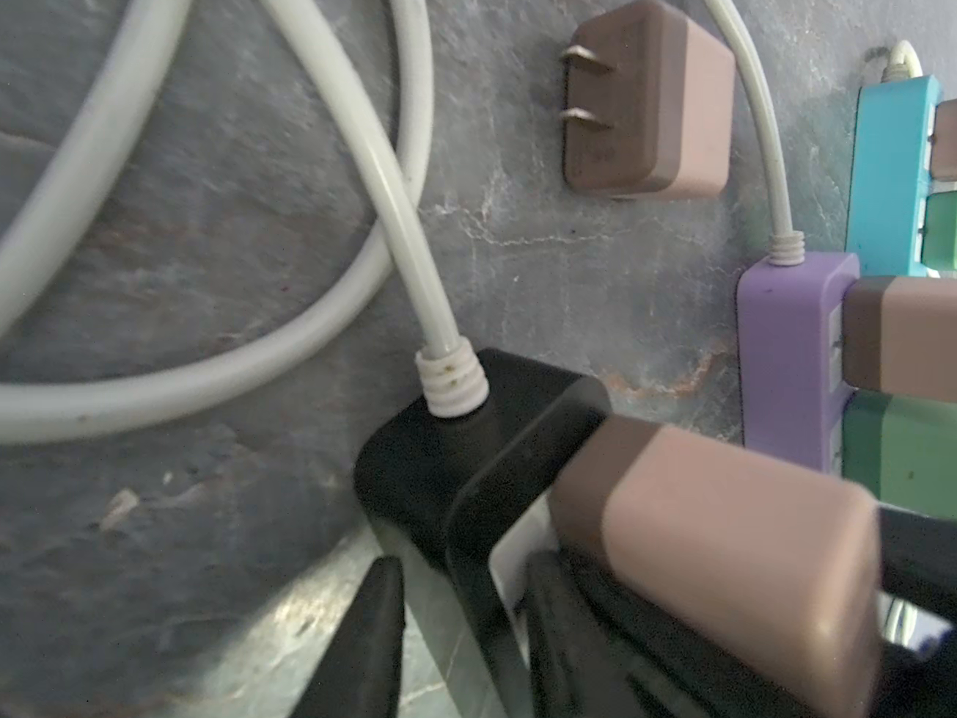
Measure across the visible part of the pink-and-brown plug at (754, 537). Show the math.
Real span ≈ 2.9 cm
Edges: (693, 629), (801, 467)
Apparent span = √((801 - 693)² + (629 - 467)²) = 195 px
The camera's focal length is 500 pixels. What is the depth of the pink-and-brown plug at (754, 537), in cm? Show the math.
Distance from the camera = focal length · real span / apparent span = 500 · 2.9 / 195 = 7.4 cm
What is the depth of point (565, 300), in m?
0.14
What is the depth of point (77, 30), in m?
0.07
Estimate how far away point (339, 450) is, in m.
0.10
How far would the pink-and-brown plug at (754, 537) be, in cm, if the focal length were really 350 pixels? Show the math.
Distance from the camera = focal length · real span / apparent span = 350 · 2.9 / 195 = 5.2 cm
